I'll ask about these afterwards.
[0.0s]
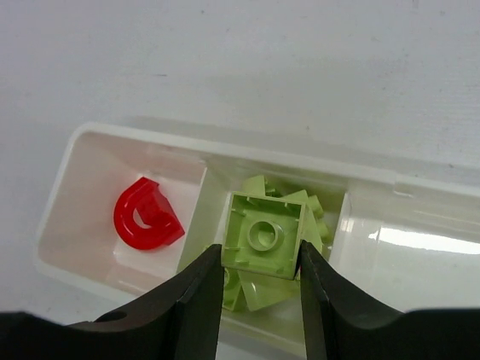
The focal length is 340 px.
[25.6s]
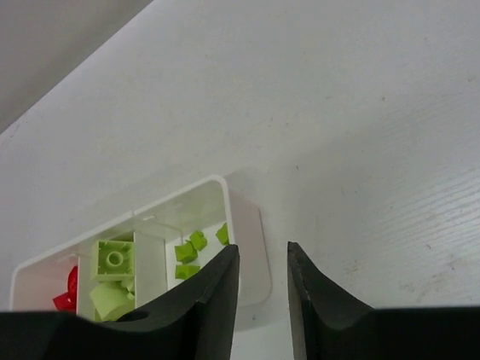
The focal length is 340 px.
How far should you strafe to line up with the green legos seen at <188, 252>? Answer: 0.07 metres to the left, more or less.
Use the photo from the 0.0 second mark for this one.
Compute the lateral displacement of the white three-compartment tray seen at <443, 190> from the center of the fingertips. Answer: Roughly 0.08 metres to the right for the white three-compartment tray seen at <443, 190>.
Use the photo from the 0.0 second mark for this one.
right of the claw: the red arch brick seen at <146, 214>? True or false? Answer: False.
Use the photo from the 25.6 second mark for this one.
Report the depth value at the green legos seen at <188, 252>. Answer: Roughly 0.31 metres.
